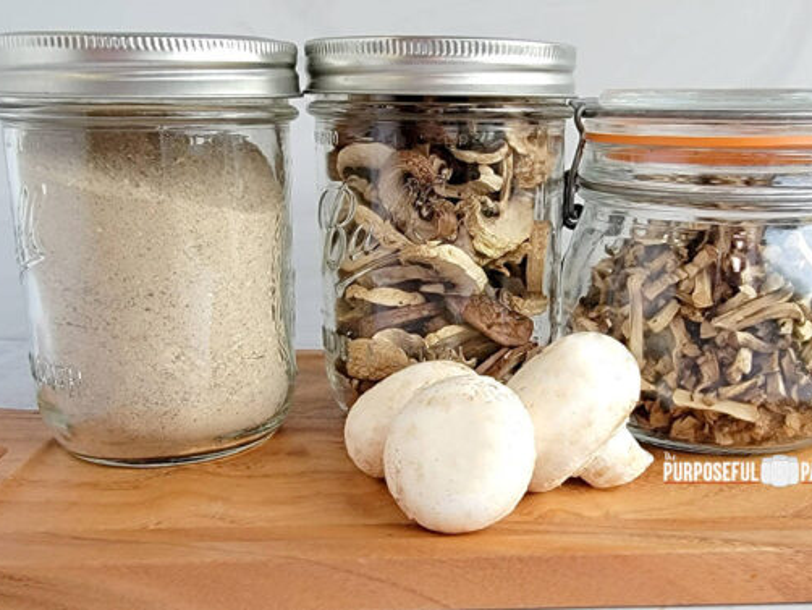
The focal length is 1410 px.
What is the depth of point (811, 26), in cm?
58.6
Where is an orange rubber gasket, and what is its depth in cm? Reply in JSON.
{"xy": [754, 141], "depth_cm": 42.2}
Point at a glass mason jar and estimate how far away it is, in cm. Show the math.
Pixel: (152, 237)
Opposite edges: (126, 36), (178, 460)
Size in the image = √((178 - 126)² + (460 - 36)²) = 427 px
Physical size ≈ 12.8 cm
Depth = focal length · physical size / size in the image = 1410 · 12.8 / 427 = 42.3 cm
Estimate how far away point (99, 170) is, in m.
0.414
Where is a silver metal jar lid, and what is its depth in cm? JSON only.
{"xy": [138, 65], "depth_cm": 40.5}
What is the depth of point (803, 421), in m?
0.442
